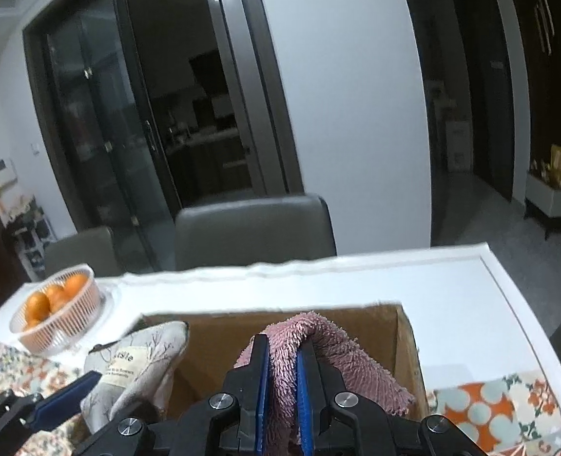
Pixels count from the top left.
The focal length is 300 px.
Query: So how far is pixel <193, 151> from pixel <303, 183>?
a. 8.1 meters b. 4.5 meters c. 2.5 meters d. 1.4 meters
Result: c
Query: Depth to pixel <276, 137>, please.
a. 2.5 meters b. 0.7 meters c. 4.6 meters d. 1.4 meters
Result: d
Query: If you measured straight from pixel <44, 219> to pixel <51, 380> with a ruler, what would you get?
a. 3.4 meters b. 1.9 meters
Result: b
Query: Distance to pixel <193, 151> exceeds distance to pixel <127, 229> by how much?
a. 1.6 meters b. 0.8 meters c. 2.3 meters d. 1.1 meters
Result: a
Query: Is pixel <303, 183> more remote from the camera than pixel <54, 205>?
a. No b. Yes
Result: a
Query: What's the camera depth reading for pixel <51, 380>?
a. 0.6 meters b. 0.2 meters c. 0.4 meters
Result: c
